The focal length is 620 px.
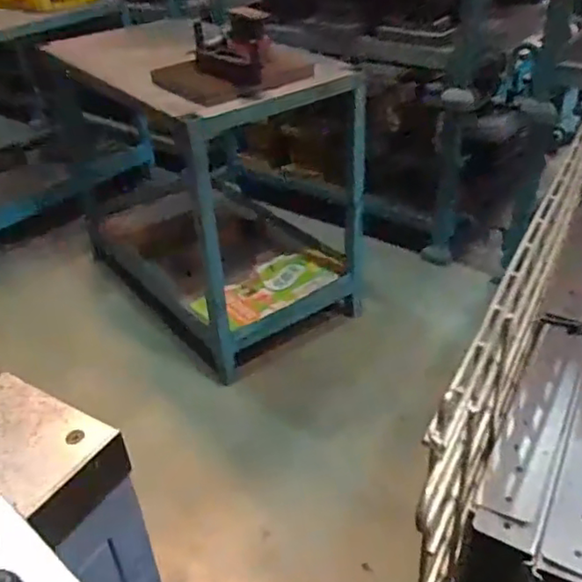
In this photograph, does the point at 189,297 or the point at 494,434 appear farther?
the point at 189,297

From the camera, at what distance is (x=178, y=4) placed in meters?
2.275

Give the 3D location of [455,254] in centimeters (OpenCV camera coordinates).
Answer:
(53.4, -11.8, 199.4)

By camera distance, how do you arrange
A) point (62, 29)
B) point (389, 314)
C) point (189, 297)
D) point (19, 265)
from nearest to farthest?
point (189, 297), point (389, 314), point (19, 265), point (62, 29)

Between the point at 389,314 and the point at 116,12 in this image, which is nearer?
the point at 389,314

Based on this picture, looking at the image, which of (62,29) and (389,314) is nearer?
(389,314)

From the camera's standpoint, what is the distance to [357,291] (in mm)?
1836

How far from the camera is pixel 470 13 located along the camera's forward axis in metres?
1.869

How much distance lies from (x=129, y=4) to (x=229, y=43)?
3.601ft

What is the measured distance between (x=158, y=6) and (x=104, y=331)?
1.322m

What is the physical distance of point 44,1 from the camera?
2.350 metres

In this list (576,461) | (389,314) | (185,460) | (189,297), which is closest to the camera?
(576,461)

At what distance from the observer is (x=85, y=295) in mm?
2228

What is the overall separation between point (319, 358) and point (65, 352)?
0.971 metres

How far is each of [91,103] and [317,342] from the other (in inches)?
64.62

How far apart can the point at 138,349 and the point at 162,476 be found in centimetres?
83.6

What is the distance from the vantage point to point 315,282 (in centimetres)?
179.9

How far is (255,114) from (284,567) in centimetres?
174.6

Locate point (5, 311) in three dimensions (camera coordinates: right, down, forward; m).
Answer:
(-1.022, 0.074, 2.205)

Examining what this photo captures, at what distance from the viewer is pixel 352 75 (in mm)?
1477

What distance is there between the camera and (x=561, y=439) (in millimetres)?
510

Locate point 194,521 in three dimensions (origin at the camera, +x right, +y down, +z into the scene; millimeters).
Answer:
(-204, 489, 1304)

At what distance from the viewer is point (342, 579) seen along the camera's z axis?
1.160 m
